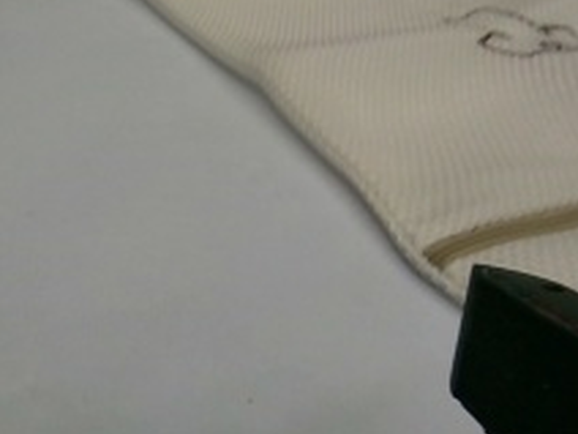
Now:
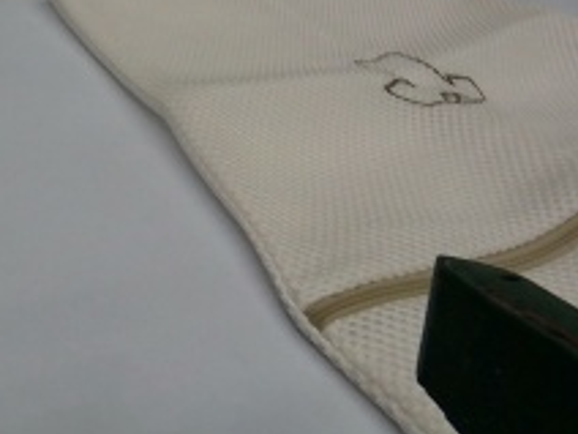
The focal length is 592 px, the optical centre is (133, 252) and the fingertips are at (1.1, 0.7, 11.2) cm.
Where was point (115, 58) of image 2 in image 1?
[203, 31]
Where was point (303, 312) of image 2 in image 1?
[421, 254]
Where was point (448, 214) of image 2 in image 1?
[560, 157]
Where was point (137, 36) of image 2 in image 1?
[222, 10]
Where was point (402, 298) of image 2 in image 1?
[522, 238]
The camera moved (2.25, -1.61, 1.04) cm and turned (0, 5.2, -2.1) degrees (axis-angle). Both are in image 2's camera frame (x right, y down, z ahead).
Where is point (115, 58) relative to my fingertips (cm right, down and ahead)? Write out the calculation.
Same point in image 1: (203, 31)
Lens distortion: small
With the camera's turn undone = (203, 31) rotated by (0, -5.2, 2.1) degrees = (157, 34)
Disparity in x = 157 - 115 = 42 px
Pixels from centre = 157 - 133 = 24 px
Depth = (focal length * move right - pixels from centre * move ahead) / disparity = (592 * 2.25 - 24 * 1.04) / 42 = (1332 - 24.96) / 42 = 1307.04 / 42 = 31.1 cm
Right of the camera = (x - centre x) * depth / focal length = (115 - 133) * 31.1 / 592 = -0.9 cm
Down from the camera = (y - centre y) * depth / focal length = (58 - 252) * 31.1 / 592 = -10.2 cm
Offset = (right, down, depth) - fingertips = (-0.9, -10.2, 31.1) - (1.1, 0.7, 11.2) = (-2.0, -10.9, 19.9) cm
Would closing now pinch that exact spot? no
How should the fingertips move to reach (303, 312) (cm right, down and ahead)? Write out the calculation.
Same point in image 1: (421, 254)
Lens distortion: small
With the camera's turn undone = (421, 254) rotated by (0, -5.2, 2.1) degrees = (357, 263)
Disparity in x = 357 - 303 = 54 px
Pixels from centre = 357 - 133 = 224 px
Depth = (focal length * move right - pixels from centre * move ahead) / disparity = (592 * 2.25 - 224 * 1.04) / 54 = (1332 - 232.96) / 54 = 1099.04 / 54 = 20.4 cm
Right of the camera = (x - centre x) * depth / focal length = (303 - 133) * 20.4 / 592 = 5.9 cm
Down from the camera = (y - centre y) * depth / focal length = (312 - 252) * 20.4 / 592 = 2.1 cm
Offset = (right, down, depth) - fingertips = (5.9, 2.1, 20.4) - (1.1, 0.7, 11.2) = (4.8, 1.4, 9.2) cm
Would closing now pinch that exact spot? no
